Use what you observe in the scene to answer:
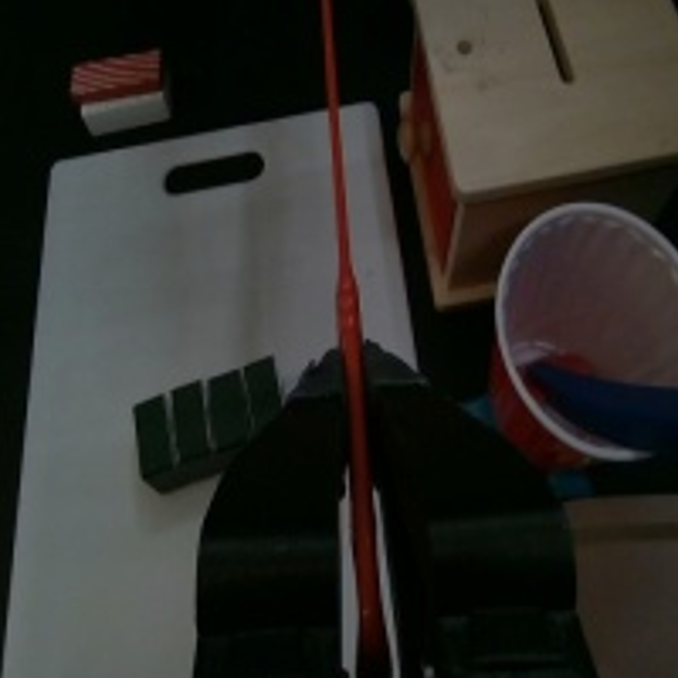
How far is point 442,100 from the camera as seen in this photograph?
0.298 meters

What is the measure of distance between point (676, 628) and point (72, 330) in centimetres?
41.9

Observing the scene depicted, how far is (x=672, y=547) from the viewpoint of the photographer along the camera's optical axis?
32.1 centimetres

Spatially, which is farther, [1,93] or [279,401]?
[1,93]

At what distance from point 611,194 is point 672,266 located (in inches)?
2.01

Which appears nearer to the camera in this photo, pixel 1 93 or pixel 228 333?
pixel 228 333

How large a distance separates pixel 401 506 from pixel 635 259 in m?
0.244

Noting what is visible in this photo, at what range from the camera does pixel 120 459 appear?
357 millimetres

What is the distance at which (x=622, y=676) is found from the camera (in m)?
0.300

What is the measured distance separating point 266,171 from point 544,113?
22.0cm

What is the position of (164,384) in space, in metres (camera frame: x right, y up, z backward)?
(-0.123, -0.024, -0.372)

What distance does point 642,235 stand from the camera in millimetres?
272

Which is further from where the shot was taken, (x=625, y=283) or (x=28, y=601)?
(x=28, y=601)

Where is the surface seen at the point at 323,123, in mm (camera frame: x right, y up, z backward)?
(-13, 135, -439)

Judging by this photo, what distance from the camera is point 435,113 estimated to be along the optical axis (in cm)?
32.0

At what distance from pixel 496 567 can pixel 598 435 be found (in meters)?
0.219

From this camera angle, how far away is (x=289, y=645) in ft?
0.236

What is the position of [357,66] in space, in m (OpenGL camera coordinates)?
(0.016, 0.179, -0.457)

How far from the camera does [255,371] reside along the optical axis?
33.0 cm

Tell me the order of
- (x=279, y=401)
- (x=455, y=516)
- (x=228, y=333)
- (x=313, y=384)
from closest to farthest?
(x=455, y=516) → (x=313, y=384) → (x=279, y=401) → (x=228, y=333)

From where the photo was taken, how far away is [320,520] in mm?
76

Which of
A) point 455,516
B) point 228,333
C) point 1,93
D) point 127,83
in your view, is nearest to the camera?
point 455,516

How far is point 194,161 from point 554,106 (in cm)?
27.9
